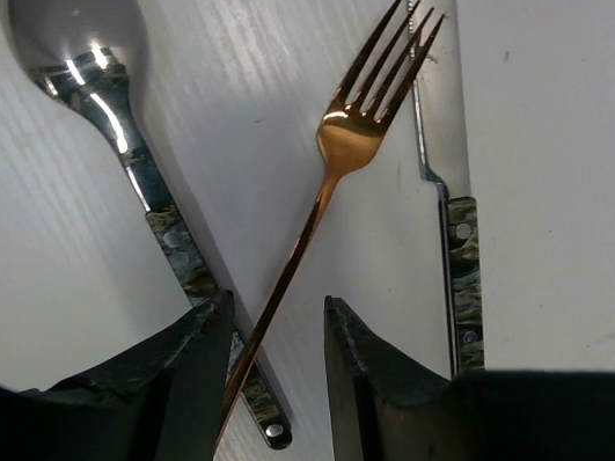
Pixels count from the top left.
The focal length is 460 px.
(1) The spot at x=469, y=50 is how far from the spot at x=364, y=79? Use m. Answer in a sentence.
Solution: The spot at x=364, y=79 and the spot at x=469, y=50 are 0.041 m apart.
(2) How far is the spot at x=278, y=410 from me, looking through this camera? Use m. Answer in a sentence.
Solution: The distance from the camera to the spot at x=278, y=410 comes out to 0.189 m.
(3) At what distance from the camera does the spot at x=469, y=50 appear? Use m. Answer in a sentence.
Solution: Relative to the camera, the spot at x=469, y=50 sits at a depth of 0.173 m.
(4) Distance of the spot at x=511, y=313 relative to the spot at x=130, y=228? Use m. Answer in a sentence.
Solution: A straight line from the spot at x=130, y=228 to the spot at x=511, y=313 would be 0.163 m long.
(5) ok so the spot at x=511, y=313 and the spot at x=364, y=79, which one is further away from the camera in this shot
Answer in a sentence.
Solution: Between the spot at x=511, y=313 and the spot at x=364, y=79, the greater distance from the camera belongs to the spot at x=511, y=313.
